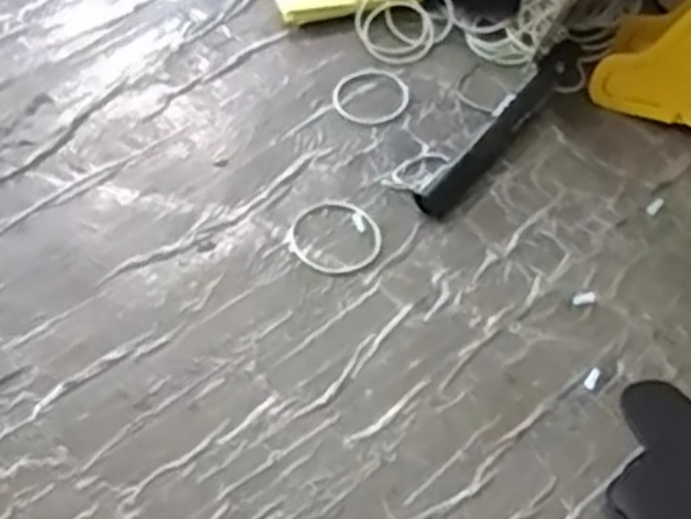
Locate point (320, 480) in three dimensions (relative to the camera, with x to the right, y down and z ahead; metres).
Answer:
(-0.011, 0.099, 0.429)

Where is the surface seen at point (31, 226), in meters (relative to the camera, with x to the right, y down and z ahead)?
(-0.164, -0.017, 0.497)

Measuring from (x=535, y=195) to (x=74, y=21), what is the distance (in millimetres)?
295

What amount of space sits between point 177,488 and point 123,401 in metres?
0.050

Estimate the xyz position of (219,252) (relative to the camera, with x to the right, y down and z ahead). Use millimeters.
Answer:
(-65, -4, 492)

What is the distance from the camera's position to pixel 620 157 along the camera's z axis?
20.55 inches

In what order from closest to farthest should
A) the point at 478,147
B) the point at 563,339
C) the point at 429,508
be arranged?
the point at 429,508, the point at 563,339, the point at 478,147

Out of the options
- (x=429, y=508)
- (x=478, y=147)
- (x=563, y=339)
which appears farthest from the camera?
(x=478, y=147)

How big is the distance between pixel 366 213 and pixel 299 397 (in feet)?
0.362

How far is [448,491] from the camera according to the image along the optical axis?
0.427 metres

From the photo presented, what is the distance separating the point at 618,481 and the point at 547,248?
0.127 meters

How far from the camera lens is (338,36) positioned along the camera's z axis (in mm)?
564

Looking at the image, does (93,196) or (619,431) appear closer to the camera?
(619,431)

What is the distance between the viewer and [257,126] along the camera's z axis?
535 millimetres

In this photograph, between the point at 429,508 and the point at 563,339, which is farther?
the point at 563,339

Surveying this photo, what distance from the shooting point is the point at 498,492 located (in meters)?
0.426

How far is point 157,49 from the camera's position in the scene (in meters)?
0.557

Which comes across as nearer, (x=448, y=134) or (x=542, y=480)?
(x=542, y=480)

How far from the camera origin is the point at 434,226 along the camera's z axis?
499 mm

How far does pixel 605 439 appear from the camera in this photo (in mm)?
440

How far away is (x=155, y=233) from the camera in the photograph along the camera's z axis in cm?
49.6

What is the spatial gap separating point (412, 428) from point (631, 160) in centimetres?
20.2

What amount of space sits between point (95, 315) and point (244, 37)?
0.648 feet
